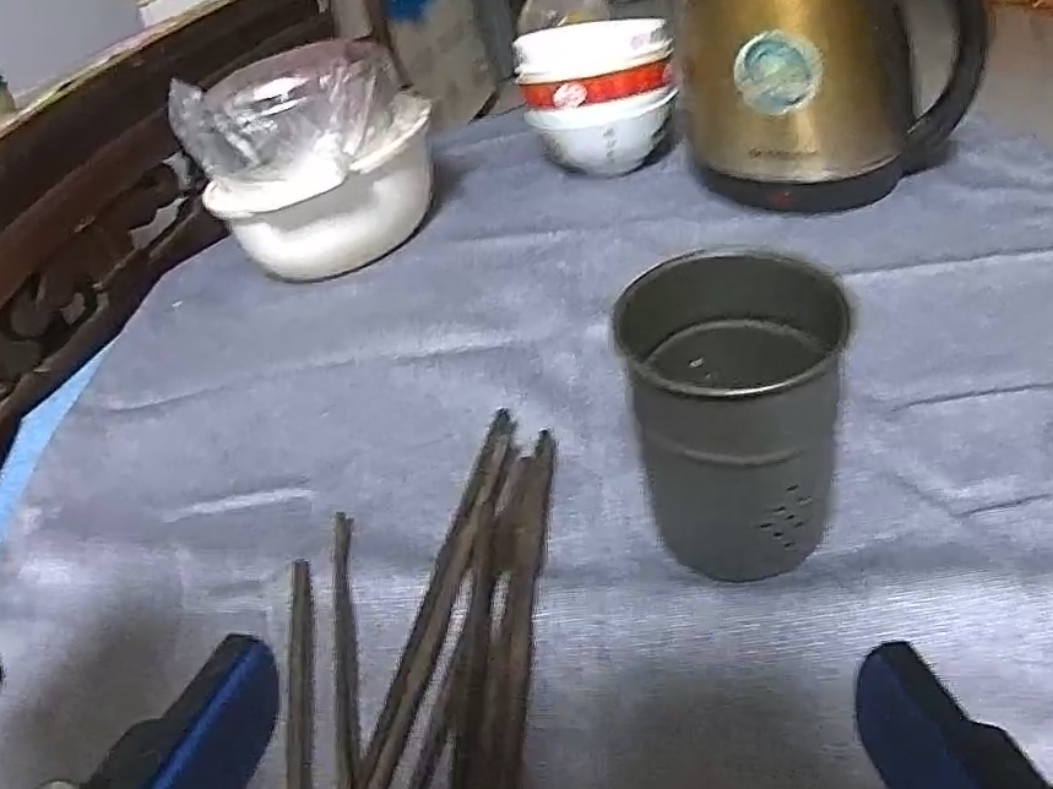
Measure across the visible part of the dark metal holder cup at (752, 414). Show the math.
Physical span ≈ 12.3 cm
Edge pixels: (717, 252), (787, 572)
Span in the image = √((787 − 717)² + (572 − 252)²) = 328 px
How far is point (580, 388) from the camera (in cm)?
38.3
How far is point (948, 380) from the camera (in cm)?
33.4
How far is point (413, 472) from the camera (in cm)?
36.3
